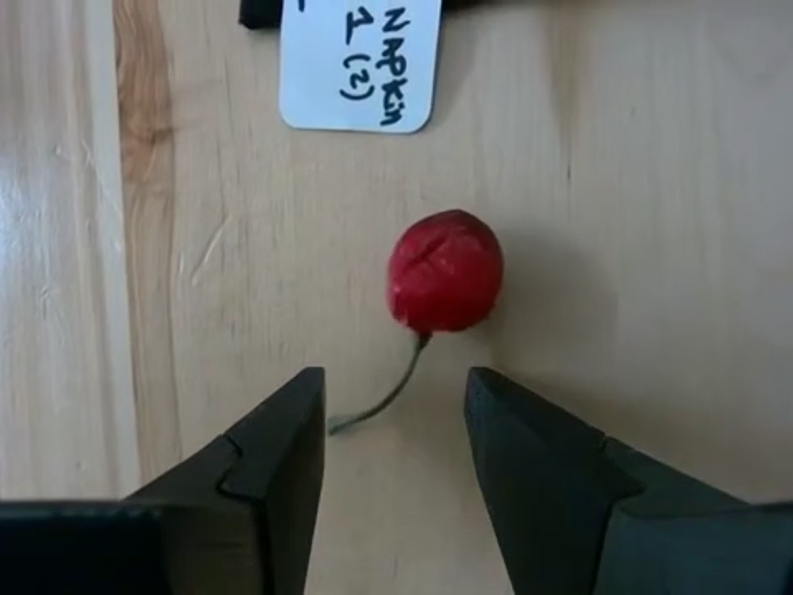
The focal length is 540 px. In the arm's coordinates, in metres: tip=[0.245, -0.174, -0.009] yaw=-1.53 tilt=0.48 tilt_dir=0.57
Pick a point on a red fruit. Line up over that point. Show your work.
Red fruit: at (446, 258)
Spot straight below the gripper: (412, 391)
Gap right in the picture ≈ 0.009 m
Gap up in the picture ≈ 0.027 m
Picture right, in the arm's axes = (cos(yaw), sin(yaw)) = (cos(-1.53), sin(-1.53)) = (0.041, -0.999)
Picture up, in the arm's axes = (-sin(yaw), cos(yaw)) = (0.999, 0.041)
Move = gap right × picture right + gap up × picture up = 0.009 × (0.041, -0.999) + 0.027 × (0.999, 0.041) = (0.027, -0.008) m
New position = tip + move = (0.245, -0.174) + (0.027, -0.008) = (0.272, -0.182) m
Length of the move = √(0.027² + (-0.008)²) = 0.028 m
Lined up before the move (within 0.02 m)? 0.028 ≥ 0.02, so no
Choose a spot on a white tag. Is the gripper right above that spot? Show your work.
White tag: at (359, 43)
Spot straight below the gripper: (412, 391)
Gap right in the picture ≈ -0.010 m
Gap up in the picture ≈ 0.076 m
Picture right, in the arm's axes = (cos(yaw), sin(yaw)) = (cos(-1.53), sin(-1.53)) = (0.041, -0.999)
Picture up, in the arm's axes = (-sin(yaw), cos(yaw)) = (0.999, 0.041)
Move = gap right × picture right + gap up × picture up = -0.010 × (0.041, -0.999) + 0.076 × (0.999, 0.041) = (0.076, 0.013) m
New position = tip + move = (0.245, -0.174) + (0.076, 0.013) = (0.321, -0.161) m
Length of the move = √(0.076² + 0.013²) = 0.077 m
Lined up (within 0.02 m)? 0.077 ≥ 0.02, so no
